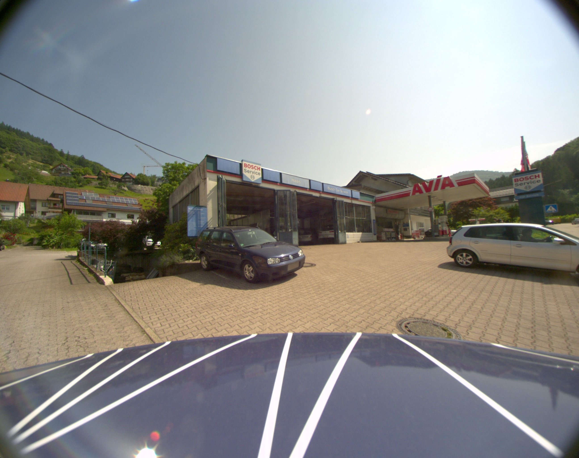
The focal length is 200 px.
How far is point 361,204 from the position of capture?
19461mm

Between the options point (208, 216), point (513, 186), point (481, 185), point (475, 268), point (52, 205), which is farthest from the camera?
point (52, 205)

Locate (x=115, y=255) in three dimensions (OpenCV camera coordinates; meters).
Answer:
(-13.13, 1.78, 15.20)

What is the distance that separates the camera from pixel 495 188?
66.4 metres

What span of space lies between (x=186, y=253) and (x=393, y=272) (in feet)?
28.7

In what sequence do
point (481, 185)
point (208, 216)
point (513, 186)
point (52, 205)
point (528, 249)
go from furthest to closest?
point (52, 205) → point (481, 185) → point (513, 186) → point (208, 216) → point (528, 249)

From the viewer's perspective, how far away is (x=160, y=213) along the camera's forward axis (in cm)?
1788

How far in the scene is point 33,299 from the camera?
5.16m

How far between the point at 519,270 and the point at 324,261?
589cm

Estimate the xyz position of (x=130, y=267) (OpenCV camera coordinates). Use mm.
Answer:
(-12179, 2721, 15432)

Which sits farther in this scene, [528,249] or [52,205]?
[52,205]

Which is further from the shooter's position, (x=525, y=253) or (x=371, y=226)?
(x=371, y=226)

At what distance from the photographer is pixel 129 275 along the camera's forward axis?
572 inches

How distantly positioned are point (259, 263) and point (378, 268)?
15.3 ft

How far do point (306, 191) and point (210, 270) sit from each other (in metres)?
9.58

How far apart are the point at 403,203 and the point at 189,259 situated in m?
21.0

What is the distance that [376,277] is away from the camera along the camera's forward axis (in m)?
6.23

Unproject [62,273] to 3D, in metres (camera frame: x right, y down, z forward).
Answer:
(-9.69, 1.77, 8.64)

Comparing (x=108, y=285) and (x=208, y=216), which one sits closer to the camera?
(x=108, y=285)

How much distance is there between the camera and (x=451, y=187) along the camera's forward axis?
1616 cm

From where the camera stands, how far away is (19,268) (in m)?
10.2

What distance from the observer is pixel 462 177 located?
1570cm

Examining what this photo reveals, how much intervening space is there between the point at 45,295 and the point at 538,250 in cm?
1333
